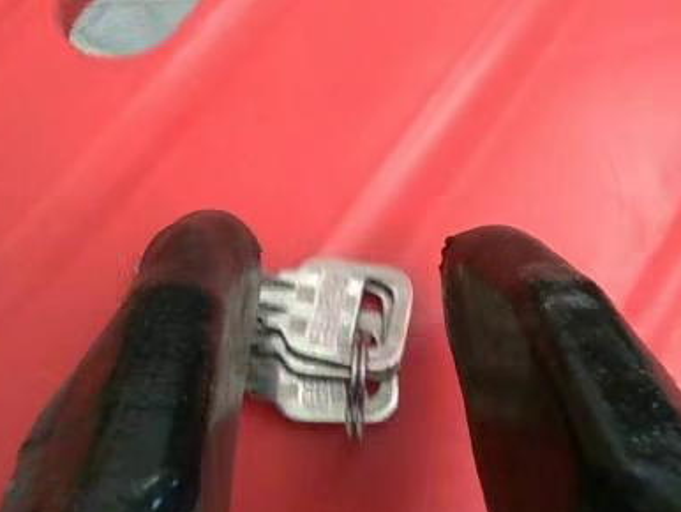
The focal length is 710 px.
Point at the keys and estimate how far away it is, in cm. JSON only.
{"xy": [336, 338], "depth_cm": 10.1}
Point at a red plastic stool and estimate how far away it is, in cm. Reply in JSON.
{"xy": [491, 67], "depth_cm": 12.9}
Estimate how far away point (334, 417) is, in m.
0.099
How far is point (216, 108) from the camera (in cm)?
12.7
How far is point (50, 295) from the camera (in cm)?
11.5
